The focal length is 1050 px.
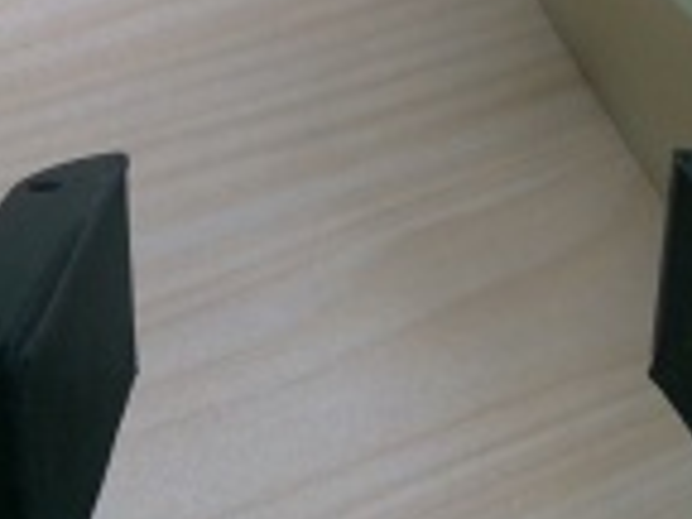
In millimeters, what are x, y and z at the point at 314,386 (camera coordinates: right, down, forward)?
(-6, 23, 198)

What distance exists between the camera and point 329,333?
8.02 inches

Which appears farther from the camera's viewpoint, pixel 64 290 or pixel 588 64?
pixel 588 64

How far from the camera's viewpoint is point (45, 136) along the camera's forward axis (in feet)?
0.699

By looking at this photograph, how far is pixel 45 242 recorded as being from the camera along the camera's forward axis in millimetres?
84

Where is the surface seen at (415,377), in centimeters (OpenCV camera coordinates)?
(1.3, 2.2, 20.3)

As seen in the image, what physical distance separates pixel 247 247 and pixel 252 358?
2.3 centimetres

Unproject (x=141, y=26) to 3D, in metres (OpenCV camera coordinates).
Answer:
(-0.046, -0.053, 0.230)

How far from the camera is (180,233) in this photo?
20.8 cm

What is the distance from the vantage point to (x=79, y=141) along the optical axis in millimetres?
213

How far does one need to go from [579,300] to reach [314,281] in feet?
0.178

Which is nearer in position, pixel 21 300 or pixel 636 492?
pixel 21 300

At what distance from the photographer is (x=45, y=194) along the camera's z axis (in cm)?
9.3

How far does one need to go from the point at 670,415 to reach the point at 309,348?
71mm

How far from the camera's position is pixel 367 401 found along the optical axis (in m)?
0.199

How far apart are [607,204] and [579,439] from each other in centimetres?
5.4

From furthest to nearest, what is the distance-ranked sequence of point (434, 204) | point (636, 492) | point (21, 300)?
point (434, 204)
point (636, 492)
point (21, 300)

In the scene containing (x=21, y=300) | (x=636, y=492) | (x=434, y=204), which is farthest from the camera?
(x=434, y=204)

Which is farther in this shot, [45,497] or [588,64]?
[588,64]

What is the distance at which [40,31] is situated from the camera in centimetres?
22.5

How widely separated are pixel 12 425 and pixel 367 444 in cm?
12.8

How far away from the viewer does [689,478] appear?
7.97 inches
